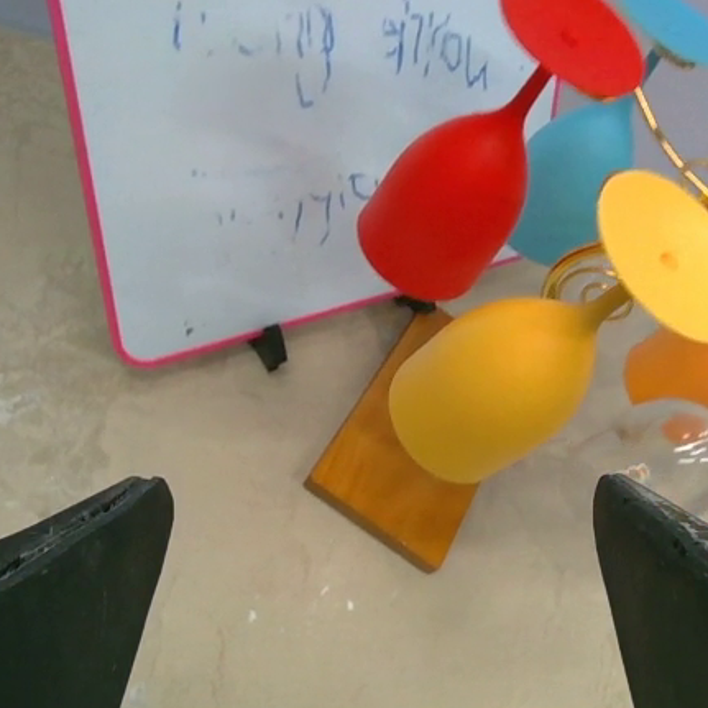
Straight-line range from the fingertips to the whiteboard seen at (258, 81): 38 cm.
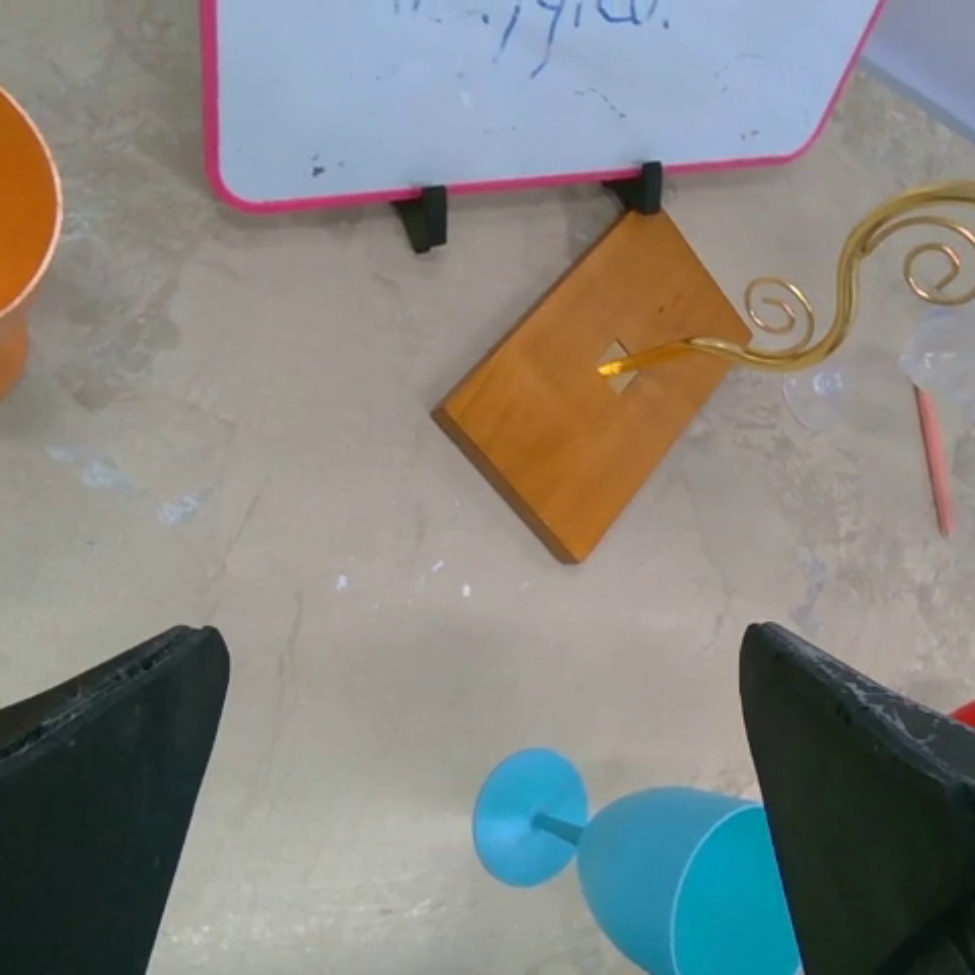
Straight-line range from the fingertips to the whiteboard seen at (376, 100): 34 cm.
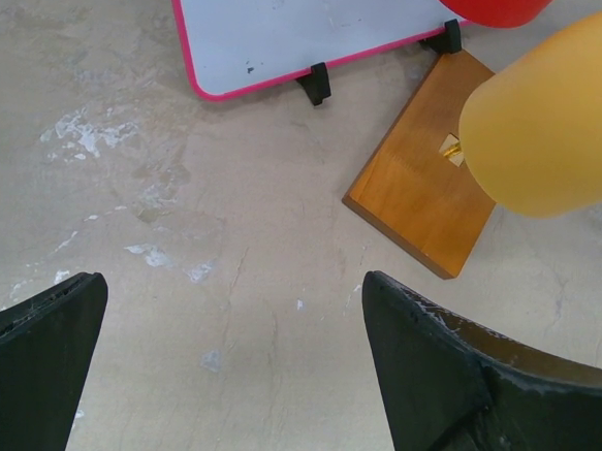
Straight-line range from the fingertips to the whiteboard seen at (277, 12): 27 cm.
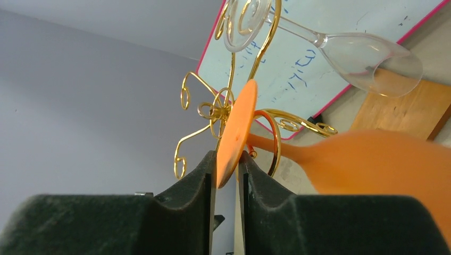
Straight-line range from the fingertips to the whiteboard seen at (301, 85): 38 cm.
